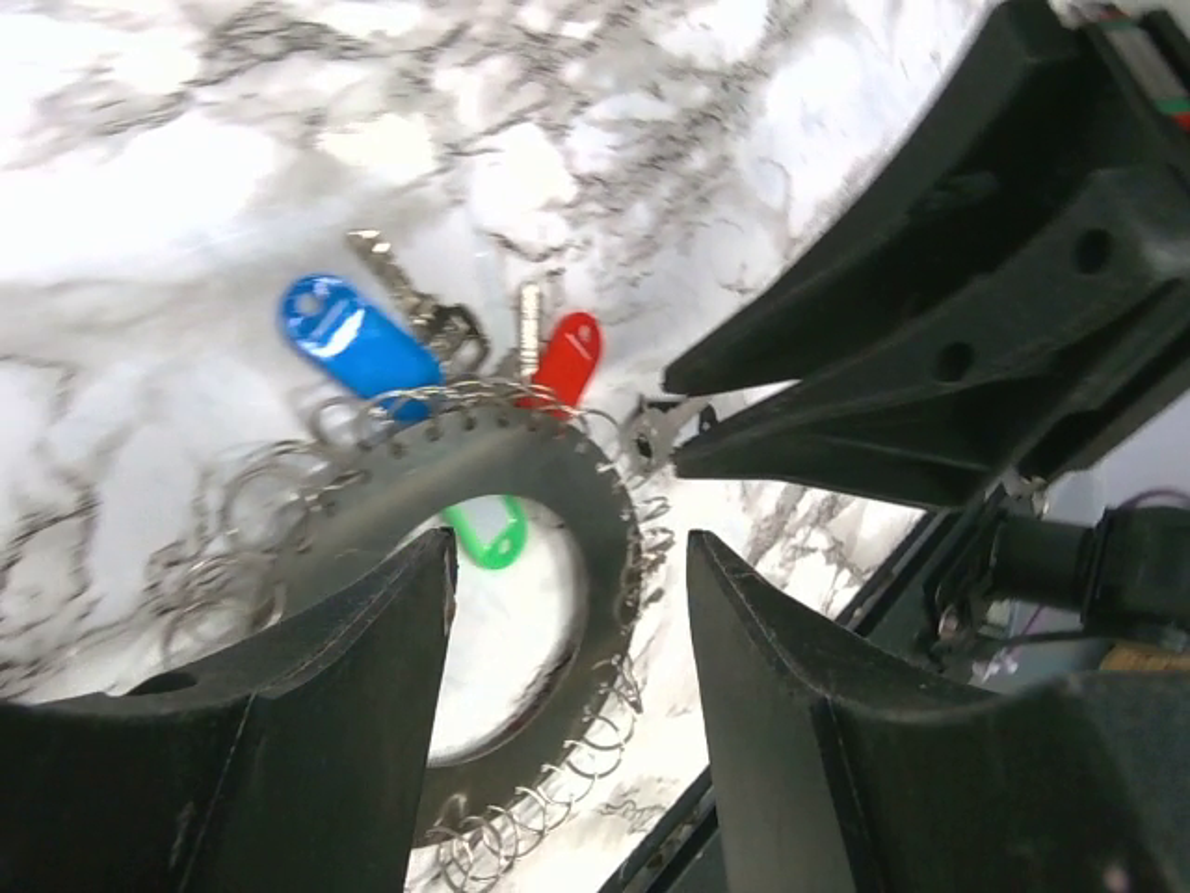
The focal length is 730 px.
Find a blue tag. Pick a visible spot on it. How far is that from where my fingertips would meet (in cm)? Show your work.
Where the fingertips would meet: pixel (568, 547), depth ~ 14.9 cm
Blue tag: pixel (337, 330), depth ~ 19.0 cm
Ahead = object depth - fingertip depth = 19.0 - 14.9 = 4.1 cm
Right of the fingertips ~ -6.2 cm
Down from the fingertips ~ -5.1 cm
Straight-line distance = sqrt(ahead**2 + right**2 + down**2) = sqrt(4.1**2 + (-6.2)**2 + (-5.1)**2) = 9.0 cm
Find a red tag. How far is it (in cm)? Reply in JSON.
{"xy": [571, 354], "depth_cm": 24.6}
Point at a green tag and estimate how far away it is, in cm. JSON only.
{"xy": [489, 525], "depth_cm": 23.3}
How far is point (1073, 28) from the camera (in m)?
0.14
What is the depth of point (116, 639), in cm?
16.6
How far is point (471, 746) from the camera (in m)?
0.24
